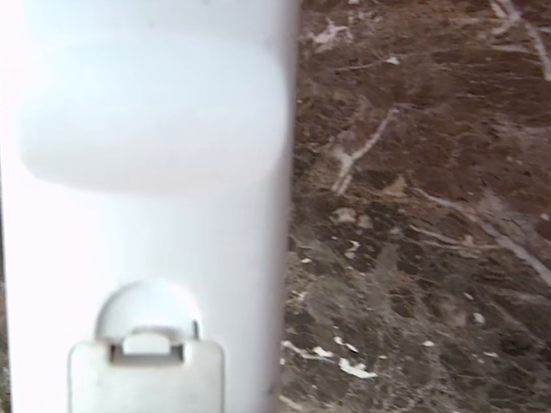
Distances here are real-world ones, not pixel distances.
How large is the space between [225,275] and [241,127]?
2.1 cm

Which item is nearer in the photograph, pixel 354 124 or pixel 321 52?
pixel 354 124

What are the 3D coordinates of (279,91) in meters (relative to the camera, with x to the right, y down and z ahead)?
(0.000, -0.016, 0.070)

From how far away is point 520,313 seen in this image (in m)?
0.287

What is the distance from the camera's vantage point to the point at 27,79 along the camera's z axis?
5.8 centimetres

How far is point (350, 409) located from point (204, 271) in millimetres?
252

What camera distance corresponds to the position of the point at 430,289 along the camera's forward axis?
306 mm

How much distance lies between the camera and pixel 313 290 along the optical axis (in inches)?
12.89

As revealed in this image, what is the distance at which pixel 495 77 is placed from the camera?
0.354 metres

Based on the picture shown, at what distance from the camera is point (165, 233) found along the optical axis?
2.57 inches

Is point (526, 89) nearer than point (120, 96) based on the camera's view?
No

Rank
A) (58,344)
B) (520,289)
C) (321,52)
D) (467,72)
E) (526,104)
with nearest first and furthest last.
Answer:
(58,344), (520,289), (526,104), (467,72), (321,52)

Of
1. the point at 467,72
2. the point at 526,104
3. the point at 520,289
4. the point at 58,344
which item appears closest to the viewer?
the point at 58,344

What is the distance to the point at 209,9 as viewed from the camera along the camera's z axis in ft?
0.214

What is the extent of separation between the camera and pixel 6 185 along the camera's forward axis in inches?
2.36

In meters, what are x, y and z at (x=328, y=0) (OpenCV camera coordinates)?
(0.038, -0.167, 0.438)

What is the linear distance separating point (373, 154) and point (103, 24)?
1.020 feet

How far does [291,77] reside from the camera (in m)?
0.072

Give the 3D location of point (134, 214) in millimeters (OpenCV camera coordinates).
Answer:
(-21, 1, 64)

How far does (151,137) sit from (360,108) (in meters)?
0.329

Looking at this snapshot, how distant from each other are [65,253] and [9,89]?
24 mm

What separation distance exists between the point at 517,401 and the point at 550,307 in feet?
0.169

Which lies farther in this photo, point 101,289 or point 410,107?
point 410,107
